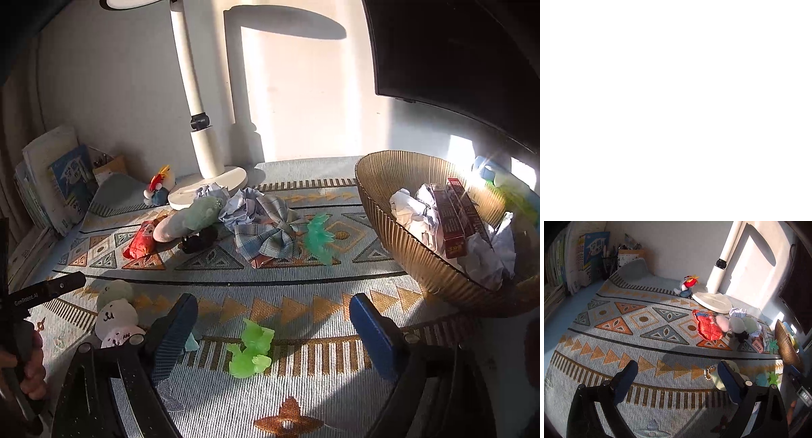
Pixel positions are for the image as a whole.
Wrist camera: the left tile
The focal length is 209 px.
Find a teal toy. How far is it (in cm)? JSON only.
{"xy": [319, 238], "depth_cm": 18.1}
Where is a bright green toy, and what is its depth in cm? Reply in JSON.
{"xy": [251, 349], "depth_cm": 13.4}
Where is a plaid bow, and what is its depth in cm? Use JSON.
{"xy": [265, 236], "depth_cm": 19.9}
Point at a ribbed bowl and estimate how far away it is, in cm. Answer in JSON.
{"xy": [405, 246], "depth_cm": 11.4}
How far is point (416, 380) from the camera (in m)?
0.04
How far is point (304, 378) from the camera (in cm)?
12.4
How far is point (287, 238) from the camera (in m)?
0.20
